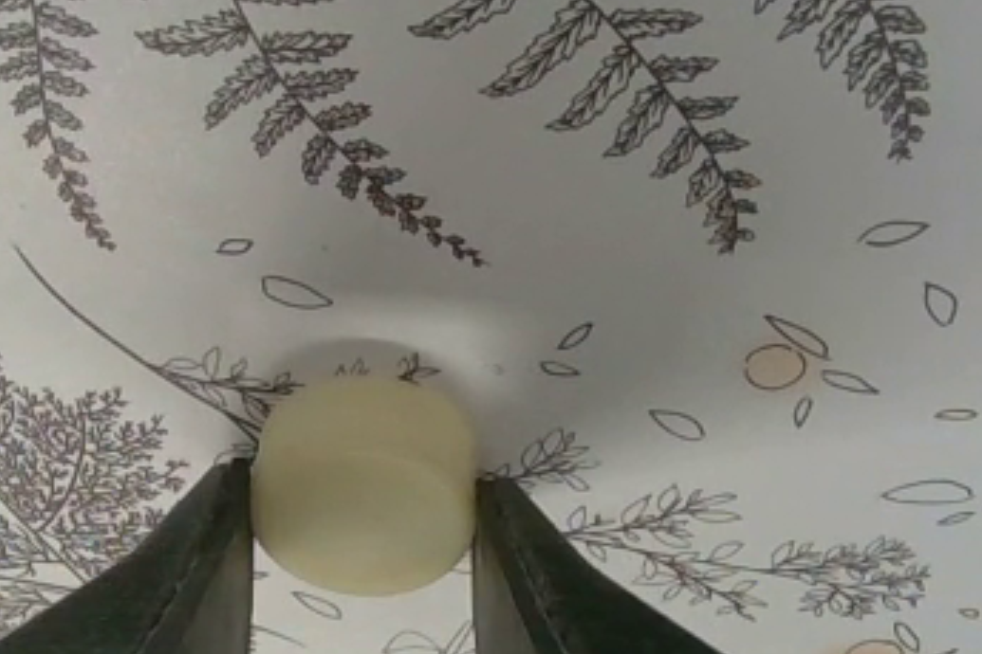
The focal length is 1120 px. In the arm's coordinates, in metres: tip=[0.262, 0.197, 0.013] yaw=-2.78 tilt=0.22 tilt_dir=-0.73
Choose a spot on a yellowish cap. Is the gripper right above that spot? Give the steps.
Yellowish cap: pixel (365, 470)
Where the gripper would land: (365, 491)
Offset right in the picture ≈ 0.001 m
Offset up in the picture ≈ 0.011 m
Picture right, in the arm's axes = (cos(yaw), sin(yaw)) = (cos(-2.78), sin(-2.78)) = (-0.935, -0.354)
Picture up, in the arm's axes = (-sin(yaw), cos(yaw)) = (0.354, -0.935)
Move = offset right × picture right + offset up × picture up = 0.001 × (-0.935, -0.354) + 0.011 × (0.354, -0.935) = (0.003, -0.011) m
Target = tip + move = (0.262, 0.197) + (0.003, -0.011) = (0.265, 0.186) m
Length of the move = √(0.003² + (-0.011)²) = 0.011 m
Lined up (within 0.02 m)? 0.011 < 0.02, so yes
